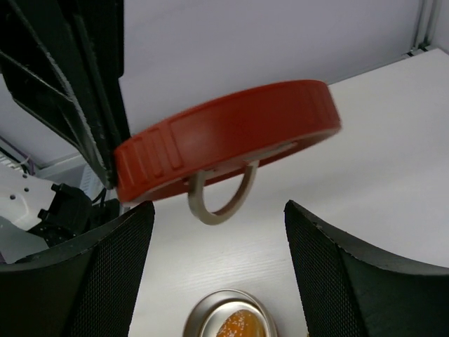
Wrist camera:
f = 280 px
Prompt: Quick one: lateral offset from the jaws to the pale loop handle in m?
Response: 0.001 m to the left.

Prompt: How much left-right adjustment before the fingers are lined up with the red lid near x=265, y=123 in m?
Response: Estimate: 0.017 m to the right.

